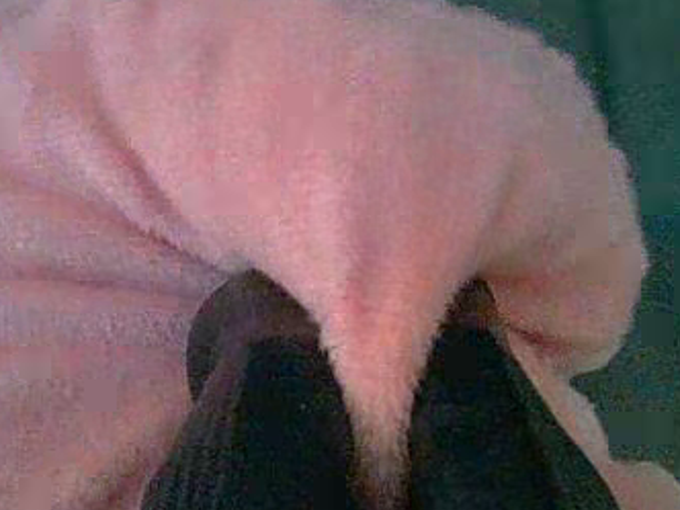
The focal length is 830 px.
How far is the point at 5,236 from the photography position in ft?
0.34

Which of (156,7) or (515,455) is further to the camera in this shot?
(156,7)

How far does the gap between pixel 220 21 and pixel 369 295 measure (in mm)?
50

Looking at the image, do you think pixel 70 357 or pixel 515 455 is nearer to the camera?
pixel 515 455

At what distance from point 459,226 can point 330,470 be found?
0.094 ft

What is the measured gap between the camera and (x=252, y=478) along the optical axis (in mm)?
62

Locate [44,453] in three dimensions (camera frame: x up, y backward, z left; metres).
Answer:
(-0.021, -0.087, 0.032)

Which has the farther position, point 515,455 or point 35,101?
point 35,101

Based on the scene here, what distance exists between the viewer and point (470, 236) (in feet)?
0.26

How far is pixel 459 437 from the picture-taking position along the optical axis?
66 millimetres

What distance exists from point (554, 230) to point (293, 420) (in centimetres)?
4.2

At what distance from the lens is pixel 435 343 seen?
7.1 cm

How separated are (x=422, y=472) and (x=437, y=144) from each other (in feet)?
0.11

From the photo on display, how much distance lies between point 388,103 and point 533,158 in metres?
0.02

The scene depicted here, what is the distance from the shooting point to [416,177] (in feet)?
0.27

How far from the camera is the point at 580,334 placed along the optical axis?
105mm

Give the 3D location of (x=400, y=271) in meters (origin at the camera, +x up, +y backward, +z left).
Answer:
(-0.001, -0.074, -0.005)

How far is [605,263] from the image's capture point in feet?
0.35

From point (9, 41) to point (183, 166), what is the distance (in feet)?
0.14

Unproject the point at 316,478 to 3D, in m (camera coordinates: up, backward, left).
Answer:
(-0.017, -0.062, 0.002)

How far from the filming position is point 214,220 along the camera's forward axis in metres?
0.09
